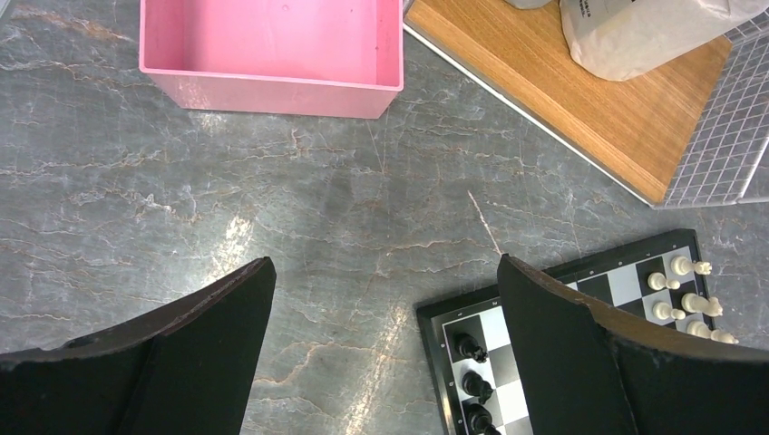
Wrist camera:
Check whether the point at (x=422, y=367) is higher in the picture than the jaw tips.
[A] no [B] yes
A
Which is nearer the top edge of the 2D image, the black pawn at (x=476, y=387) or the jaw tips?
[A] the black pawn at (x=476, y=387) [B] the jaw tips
B
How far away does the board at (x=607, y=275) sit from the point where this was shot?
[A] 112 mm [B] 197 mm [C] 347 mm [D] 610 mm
C
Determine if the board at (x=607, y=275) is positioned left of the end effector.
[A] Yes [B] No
B
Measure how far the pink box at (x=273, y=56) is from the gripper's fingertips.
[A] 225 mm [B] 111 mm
A
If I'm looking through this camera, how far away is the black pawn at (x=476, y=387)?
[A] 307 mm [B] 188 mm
A
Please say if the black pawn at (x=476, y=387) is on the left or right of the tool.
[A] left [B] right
B
